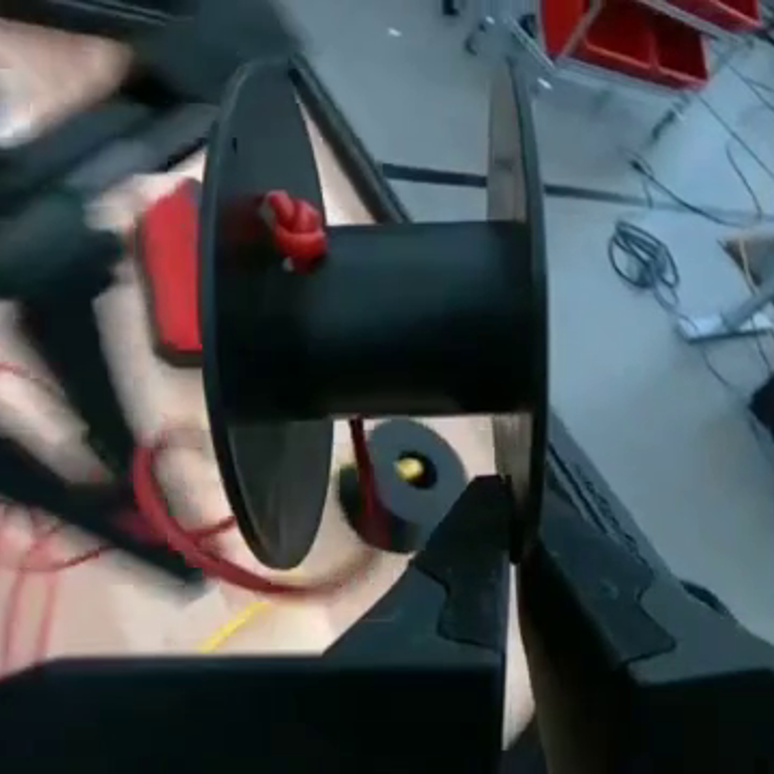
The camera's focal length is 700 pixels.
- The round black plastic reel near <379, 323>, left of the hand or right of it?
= left
